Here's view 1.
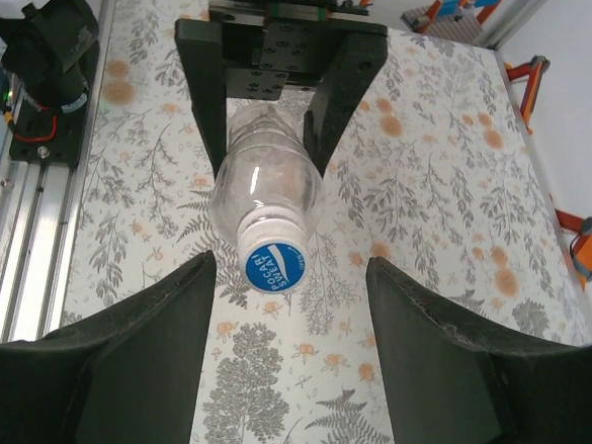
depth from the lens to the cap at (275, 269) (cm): 16
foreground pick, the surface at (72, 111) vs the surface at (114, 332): surface at (114, 332)
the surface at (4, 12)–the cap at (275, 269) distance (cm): 37
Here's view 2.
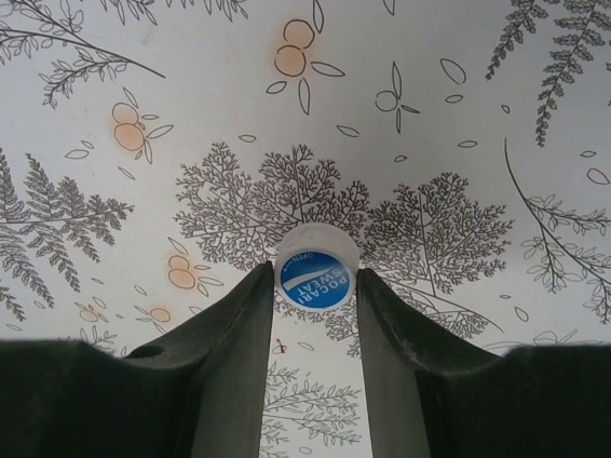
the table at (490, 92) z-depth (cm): 12
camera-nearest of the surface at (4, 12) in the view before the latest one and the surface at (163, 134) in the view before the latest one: surface at (4, 12) in the view before the latest one
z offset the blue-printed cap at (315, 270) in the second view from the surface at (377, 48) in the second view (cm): 2
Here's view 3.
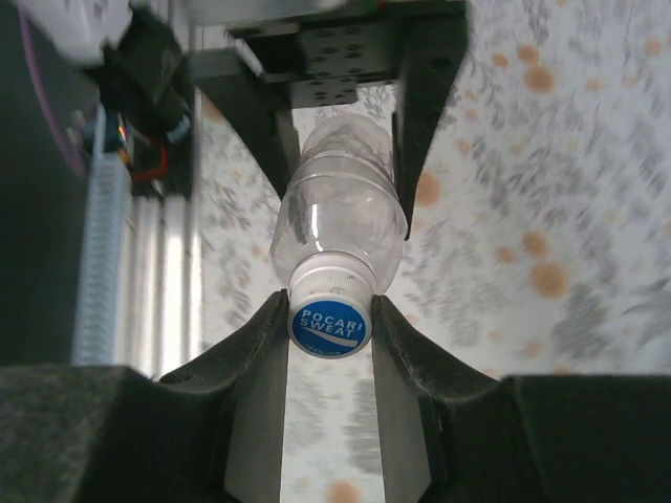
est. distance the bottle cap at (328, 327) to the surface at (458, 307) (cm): 36
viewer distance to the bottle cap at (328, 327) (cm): 11
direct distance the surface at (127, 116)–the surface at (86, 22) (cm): 11
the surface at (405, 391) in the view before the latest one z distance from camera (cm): 6
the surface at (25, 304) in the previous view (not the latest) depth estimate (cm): 19
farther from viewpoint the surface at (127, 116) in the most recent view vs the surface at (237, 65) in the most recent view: surface at (127, 116) in the most recent view
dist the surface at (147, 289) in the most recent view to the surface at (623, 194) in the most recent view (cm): 55
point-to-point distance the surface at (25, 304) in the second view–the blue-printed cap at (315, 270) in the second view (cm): 14
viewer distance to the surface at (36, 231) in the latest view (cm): 47
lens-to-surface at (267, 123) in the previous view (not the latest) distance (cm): 14
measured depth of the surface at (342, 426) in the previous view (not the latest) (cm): 21
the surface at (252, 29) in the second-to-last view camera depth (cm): 12
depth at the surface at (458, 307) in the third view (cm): 44
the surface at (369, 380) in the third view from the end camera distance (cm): 47
